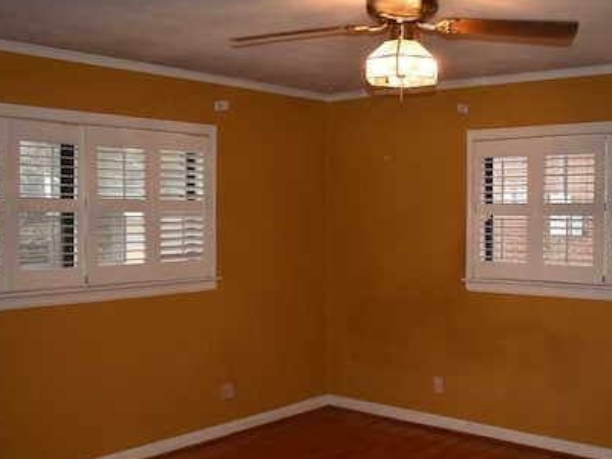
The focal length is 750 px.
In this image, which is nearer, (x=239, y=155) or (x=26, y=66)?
(x=26, y=66)

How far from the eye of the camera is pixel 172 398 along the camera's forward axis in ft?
16.3

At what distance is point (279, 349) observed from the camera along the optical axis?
5678mm

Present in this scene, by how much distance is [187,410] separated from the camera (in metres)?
5.06

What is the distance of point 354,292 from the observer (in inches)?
231

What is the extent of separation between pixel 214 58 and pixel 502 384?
2830mm

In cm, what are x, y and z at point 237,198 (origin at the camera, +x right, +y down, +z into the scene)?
(-47, -22, 537)

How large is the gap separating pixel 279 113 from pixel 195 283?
56.4 inches

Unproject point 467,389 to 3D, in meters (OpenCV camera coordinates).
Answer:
(1.13, 1.12, 5.20)

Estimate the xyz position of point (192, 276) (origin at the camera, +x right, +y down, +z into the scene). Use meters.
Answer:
(-0.75, 0.31, 5.09)

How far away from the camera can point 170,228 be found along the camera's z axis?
497cm

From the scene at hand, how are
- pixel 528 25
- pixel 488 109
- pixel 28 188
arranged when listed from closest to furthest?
pixel 528 25 → pixel 28 188 → pixel 488 109

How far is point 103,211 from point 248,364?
1583 millimetres

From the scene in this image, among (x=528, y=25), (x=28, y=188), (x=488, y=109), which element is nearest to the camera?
(x=528, y=25)

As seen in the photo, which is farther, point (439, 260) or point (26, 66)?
point (439, 260)

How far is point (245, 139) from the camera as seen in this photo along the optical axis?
5.41 metres

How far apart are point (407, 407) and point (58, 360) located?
8.18 ft

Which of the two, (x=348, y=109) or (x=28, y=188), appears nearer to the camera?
(x=28, y=188)

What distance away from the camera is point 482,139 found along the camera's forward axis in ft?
16.8

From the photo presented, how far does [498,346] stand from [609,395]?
806 millimetres

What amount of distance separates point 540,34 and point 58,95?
9.34ft

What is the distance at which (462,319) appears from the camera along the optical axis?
5.22m

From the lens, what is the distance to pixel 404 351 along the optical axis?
555 cm
